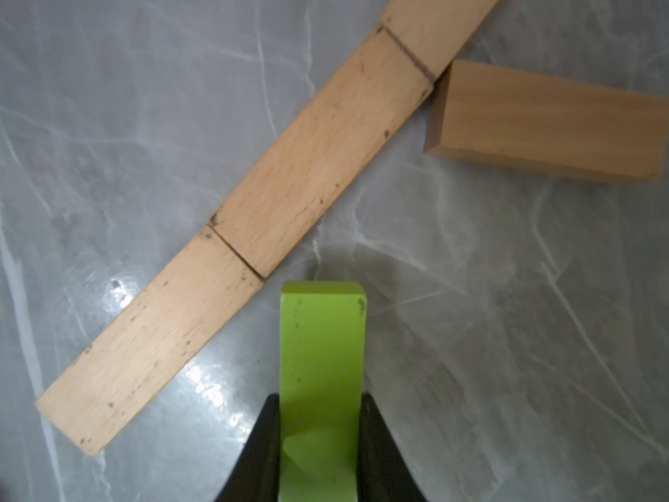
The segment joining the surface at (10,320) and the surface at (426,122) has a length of 159 mm.
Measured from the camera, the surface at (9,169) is 86 mm away.
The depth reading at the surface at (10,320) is 90 mm.
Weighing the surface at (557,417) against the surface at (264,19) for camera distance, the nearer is the surface at (264,19).
